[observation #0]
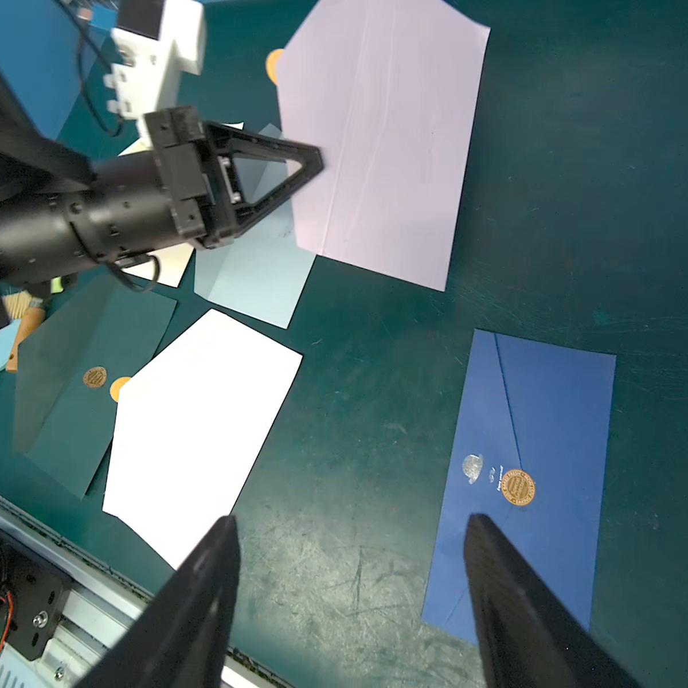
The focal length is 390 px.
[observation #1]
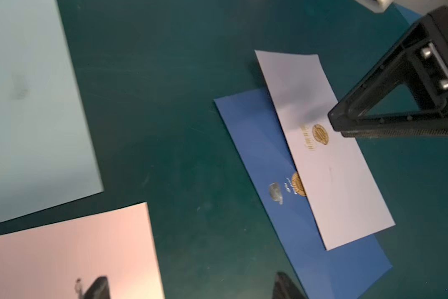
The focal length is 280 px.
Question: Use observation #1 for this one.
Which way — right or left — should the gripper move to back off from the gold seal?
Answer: Left.

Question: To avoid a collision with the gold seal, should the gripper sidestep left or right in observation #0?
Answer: Left.

